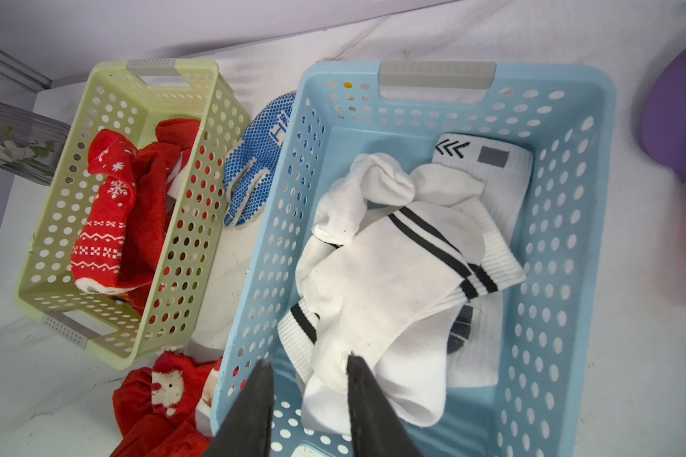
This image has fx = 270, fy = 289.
- Suppose the blue dotted glove stays put and the white sock located at <376, 181> is blown away from it. Would the white sock located at <376, 181> drift to the right in the photo?
- yes
- Tallying items from right to left across the image, does the blue dotted glove get tallied before the white sock located at <376, 181>?
- no
- Which vertical edge of the picture, right or left, is furthest from the blue basket located at <513, 420>?
- left
